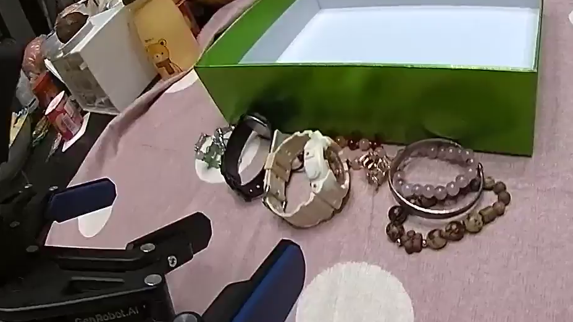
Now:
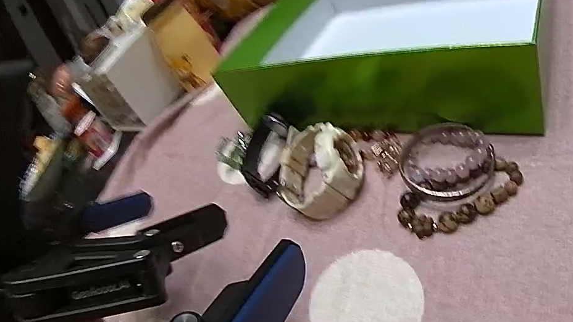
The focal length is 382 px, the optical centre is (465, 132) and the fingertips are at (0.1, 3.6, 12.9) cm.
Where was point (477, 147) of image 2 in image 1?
[468, 166]
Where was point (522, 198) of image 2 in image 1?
[508, 218]
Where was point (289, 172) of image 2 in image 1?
[272, 177]
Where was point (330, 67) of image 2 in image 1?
[318, 71]
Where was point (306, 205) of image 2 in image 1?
[292, 214]
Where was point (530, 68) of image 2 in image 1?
[529, 96]
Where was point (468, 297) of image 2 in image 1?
[456, 313]
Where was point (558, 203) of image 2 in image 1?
[544, 225]
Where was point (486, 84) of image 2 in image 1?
[476, 102]
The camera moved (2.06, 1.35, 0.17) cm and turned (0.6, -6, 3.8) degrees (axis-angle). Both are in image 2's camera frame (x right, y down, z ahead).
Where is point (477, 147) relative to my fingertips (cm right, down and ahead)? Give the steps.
In image 1: (468, 166)
Lens distortion: small
Corrected for the turn = (468, 166) rotated by (-0.6, 6, -3.8) degrees = (511, 169)
Disparity in x = 511 - 477 = 34 px
Pixels from centre = 511 - 465 = 46 px
Depth = (focal length × move right - pixels from centre × move ahead) / disparity = (382 × 2.06 - 46 × 0.17) / 34 = (786.92 - 7.82) / 34 = 779.1 / 34 = 22.9 cm
Right of the camera = (x - centre x) × depth / focal length = (477 - 465) × 22.9 / 382 = 0.7 cm
Down from the camera = (y - centre y) × depth / focal length = (147 - 132) × 22.9 / 382 = 0.9 cm
Offset = (right, down, depth) - fingertips = (0.7, 0.9, 22.9) - (0.1, 3.6, 12.9) = (0.6, -2.7, 10.0) cm
Between the fingers? no
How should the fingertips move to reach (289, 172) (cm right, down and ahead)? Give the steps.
In image 1: (272, 177)
Lens distortion: too large to triangulate
Depth ≈ 25.3 cm
Right of the camera ≈ -12.7 cm
Down from the camera ≈ 2.9 cm
Offset = (right, down, depth) - fingertips = (-12.7, 2.9, 25.3) - (0.1, 3.6, 12.9) = (-12.8, -0.7, 12.4) cm
Between the fingers? no
